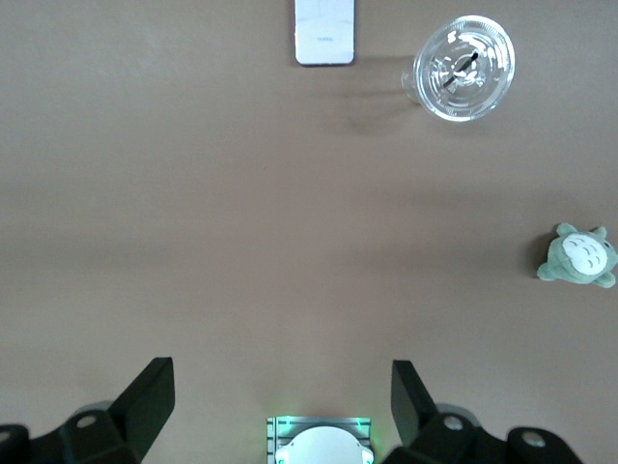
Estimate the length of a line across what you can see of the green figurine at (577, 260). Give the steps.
True size ≈ 7.5 cm
Edges: (575, 283), (581, 232)
Apparent size = √((581 - 575)² + (283 - 232)²) = 51 px
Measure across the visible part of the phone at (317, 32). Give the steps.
True size ≈ 7.5 cm
Edges: (294, 32), (353, 32)
Apparent size = 353 - 294 = 59 px
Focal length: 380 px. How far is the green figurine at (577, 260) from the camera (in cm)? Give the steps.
Depth = focal length · true size / apparent size = 380 · 7.5 / 51 = 55.9 cm
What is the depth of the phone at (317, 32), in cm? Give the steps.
Depth = focal length · true size / apparent size = 380 · 7.5 / 59 = 48.3 cm
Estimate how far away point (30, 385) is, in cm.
65.9
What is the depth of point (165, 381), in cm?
14.4
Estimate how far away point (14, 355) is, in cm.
63.7
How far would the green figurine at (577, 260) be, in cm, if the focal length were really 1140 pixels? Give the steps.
Depth = focal length · true size / apparent size = 1140 · 7.5 / 51 = 167.6 cm
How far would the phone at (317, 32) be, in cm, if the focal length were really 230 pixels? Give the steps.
Depth = focal length · true size / apparent size = 230 · 7.5 / 59 = 29.2 cm
